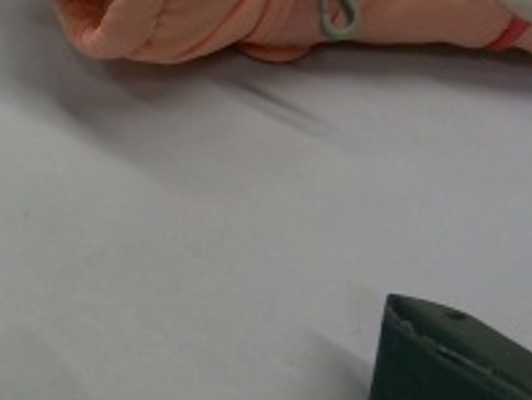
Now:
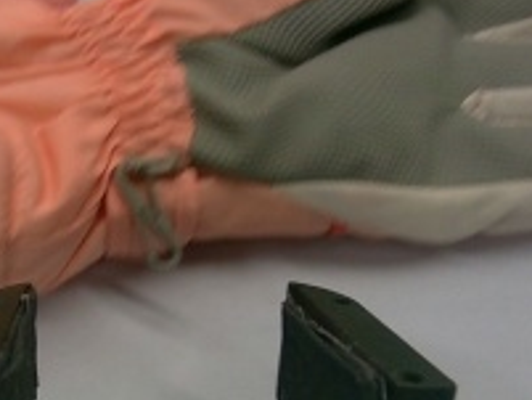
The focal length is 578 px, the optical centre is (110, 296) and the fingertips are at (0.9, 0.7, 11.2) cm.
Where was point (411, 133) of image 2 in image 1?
out of view
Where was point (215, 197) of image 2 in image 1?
out of view
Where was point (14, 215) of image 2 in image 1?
out of view
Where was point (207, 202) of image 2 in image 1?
out of view
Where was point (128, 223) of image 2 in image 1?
out of view
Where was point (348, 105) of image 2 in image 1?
out of view
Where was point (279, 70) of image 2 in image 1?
out of view
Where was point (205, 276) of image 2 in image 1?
[345, 84]
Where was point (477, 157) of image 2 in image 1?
out of view
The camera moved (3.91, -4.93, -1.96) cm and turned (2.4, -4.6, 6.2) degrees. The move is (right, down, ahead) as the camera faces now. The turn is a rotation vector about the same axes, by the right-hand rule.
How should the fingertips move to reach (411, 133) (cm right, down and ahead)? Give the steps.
Same point in image 1: out of view, so can't triangulate
Depth ≈ 14.1 cm
Right of the camera = (x - centre x) × depth / focal length = (411 - 110) × 14.1 / 578 = 7.3 cm
Down from the camera = (y - centre y) × depth / focal length = (133 - 296) × 14.1 / 578 = -4.0 cm
From the fingertips = (right, down, depth) - fingertips = (7.3, -4.0, 14.1) - (0.9, 0.7, 11.2) = (6.4, -4.7, 2.9) cm
Is that point where the fingertips would close? no
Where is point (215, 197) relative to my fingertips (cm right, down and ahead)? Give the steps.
Same point in image 1: out of view, so can't triangulate
Depth ≈ 14.2 cm
Right of the camera = (x - centre x) × depth / focal length = (215 - 110) × 14.2 / 578 = 2.6 cm
Down from the camera = (y - centre y) × depth / focal length = (197 - 296) × 14.2 / 578 = -2.4 cm
From the fingertips = (right, down, depth) - fingertips = (2.6, -2.4, 14.2) - (0.9, 0.7, 11.2) = (1.7, -3.1, 3.0) cm
Is that point where the fingertips would close? no
